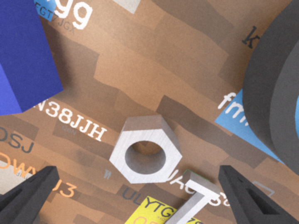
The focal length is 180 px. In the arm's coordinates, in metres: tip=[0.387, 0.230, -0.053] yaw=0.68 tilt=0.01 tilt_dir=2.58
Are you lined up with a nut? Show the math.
Nut: at (144, 163)
Where the gripper would land: (140, 149)
Gap right in the image ≈ 0.003 m
Gap up in the image ≈ -0.005 m
Image right, in the arm's axes = (cos(yaw), sin(yaw)) = (cos(0.68), sin(0.68)) = (0.778, 0.629)
Image up, in the arm's axes = (-sin(yaw), cos(yaw)) = (-0.629, 0.778)
Move = gap right × image right + gap up × image up = 0.003 × (0.778, 0.629) + (-0.005) × (-0.629, 0.778) = (0.005, -0.002) m
Goal = tip + move = (0.387, 0.230) + (0.005, -0.002) = (0.392, 0.228) m
Distance to move = √(0.005² + (-0.002)²) = 0.005 m
Lined up (within 0.02 m)? 0.005 < 0.02, so yes
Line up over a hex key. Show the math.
Hex key: at (195, 198)
Where the gripper would land: (140, 149)
Gap right in the image ≈ 0.034 m
Gap up in the image ≈ -0.034 m
Image right, in the arm's axes = (cos(yaw), sin(yaw)) = (cos(0.68), sin(0.68)) = (0.778, 0.629)
Image up, in the arm's axes = (-sin(yaw), cos(yaw)) = (-0.629, 0.778)
Move = gap right × image right + gap up × image up = 0.034 × (0.778, 0.629) + (-0.034) × (-0.629, 0.778) = (0.048, -0.005) m
Goal = tip + move = (0.387, 0.230) + (0.048, -0.005) = (0.435, 0.225) m
Distance to move = √(0.048² + (-0.005)²) = 0.048 m
Lined up before moving (within 0.02 m)? 0.048 ≥ 0.02, so no
